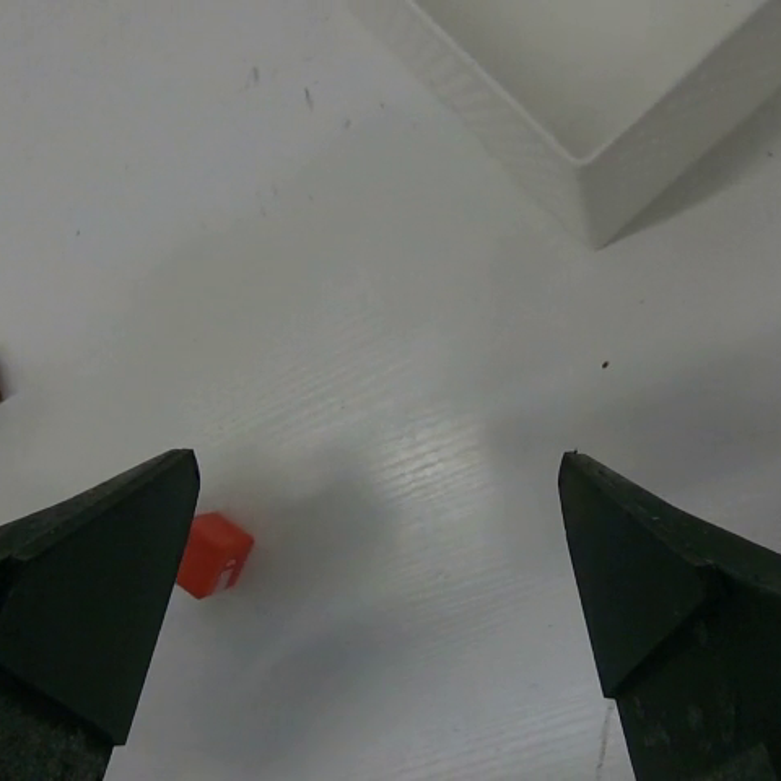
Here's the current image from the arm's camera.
Would shifting the gripper to the left, as the camera sees it, shrink its sideways misalignment with the red cube near [217, 552]?
A: no
B: yes

B

If you stood in front of the camera looking at it, would the red cube near [217, 552] be on your left?
A: no
B: yes

A

